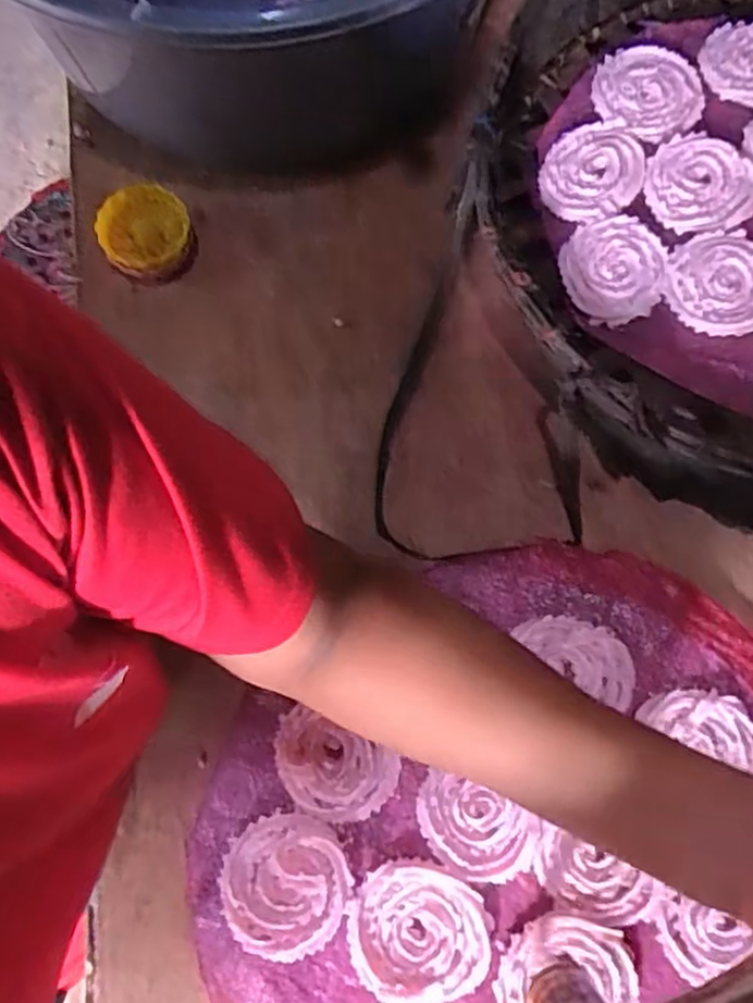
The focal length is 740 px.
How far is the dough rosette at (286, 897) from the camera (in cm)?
42.2
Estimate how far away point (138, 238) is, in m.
0.503
